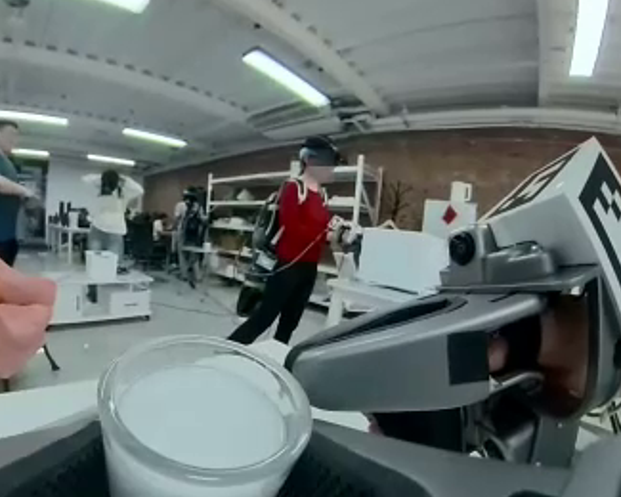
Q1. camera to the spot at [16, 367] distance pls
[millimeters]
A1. Roughly 776 millimeters.

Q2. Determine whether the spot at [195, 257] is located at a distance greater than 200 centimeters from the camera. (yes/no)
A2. Yes.

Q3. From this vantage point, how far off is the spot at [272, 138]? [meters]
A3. Depth: 4.938 meters.

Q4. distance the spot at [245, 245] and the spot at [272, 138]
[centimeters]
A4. About 192.3 centimeters.

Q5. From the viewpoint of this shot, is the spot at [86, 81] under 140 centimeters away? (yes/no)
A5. No.

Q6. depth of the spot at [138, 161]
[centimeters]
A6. Somewhere near 517.7 centimeters.

